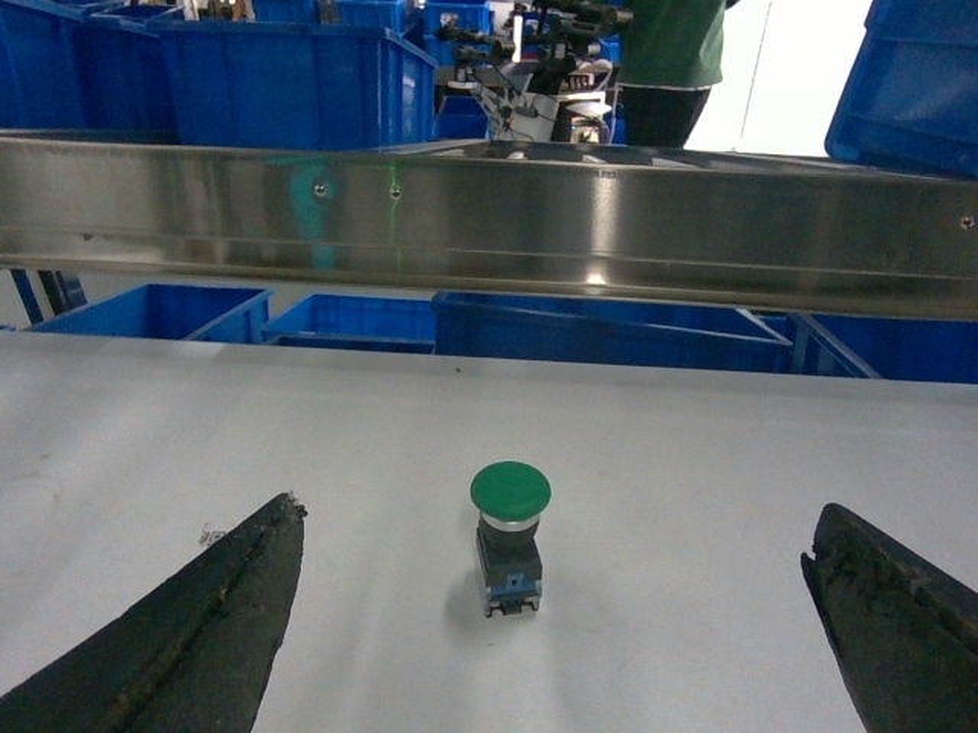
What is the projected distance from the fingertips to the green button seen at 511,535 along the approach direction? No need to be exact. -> Roughly 5 in ahead of the tips.
